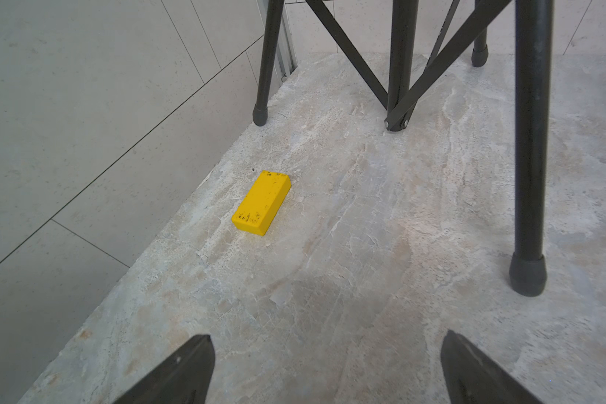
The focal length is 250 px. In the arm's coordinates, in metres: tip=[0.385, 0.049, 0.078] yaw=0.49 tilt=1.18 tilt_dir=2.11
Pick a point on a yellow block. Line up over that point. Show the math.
Yellow block: pixel (262, 205)
Going straight down, the gripper lands at: (344, 373)
Error right in the picture ≈ -0.069 m
Error up in the picture ≈ 0.122 m
Picture right, in the arm's axes = (cos(yaw), sin(yaw)) = (cos(0.49), sin(0.49)) = (0.882, 0.471)
Picture up, in the arm's axes = (-sin(yaw), cos(yaw)) = (-0.471, 0.882)
Move = error right × picture right + error up × picture up = -0.069 × (0.882, 0.471) + 0.122 × (-0.471, 0.882) = (-0.118, 0.075) m
Target = tip + move = (0.385, 0.049) + (-0.118, 0.075) = (0.267, 0.124) m
Distance to move = √((-0.118)² + 0.075²) = 0.140 m
Lined up already (within 0.02 m)? 0.140 ≥ 0.02, so no
